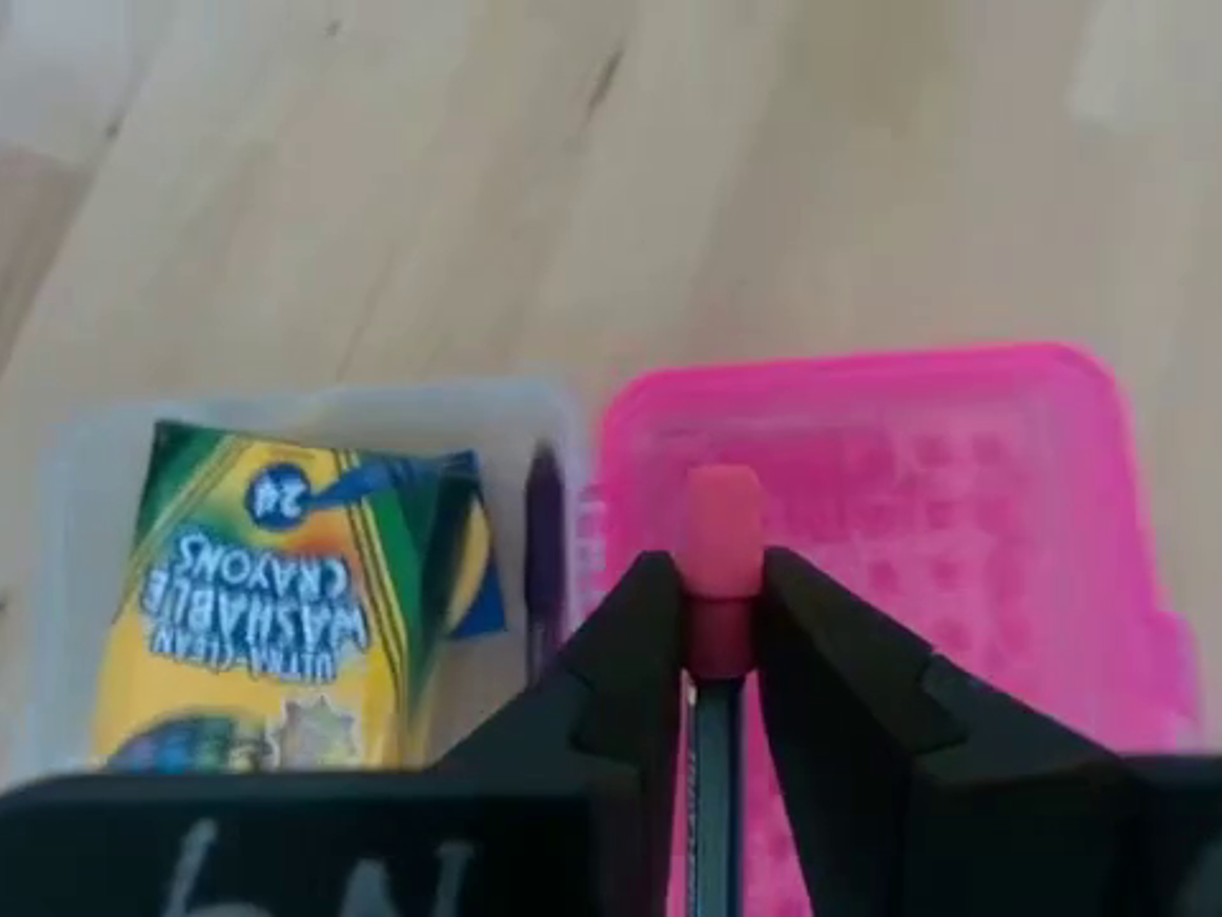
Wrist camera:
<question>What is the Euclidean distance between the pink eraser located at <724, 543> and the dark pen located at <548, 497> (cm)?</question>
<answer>~12.1cm</answer>
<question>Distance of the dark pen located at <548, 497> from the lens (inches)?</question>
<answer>I'd say 8.5in.</answer>
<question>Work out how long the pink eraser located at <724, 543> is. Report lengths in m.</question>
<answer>That's around 0.025m.</answer>
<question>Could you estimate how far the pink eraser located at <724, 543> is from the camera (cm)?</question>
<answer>Maybe 9.9cm.</answer>
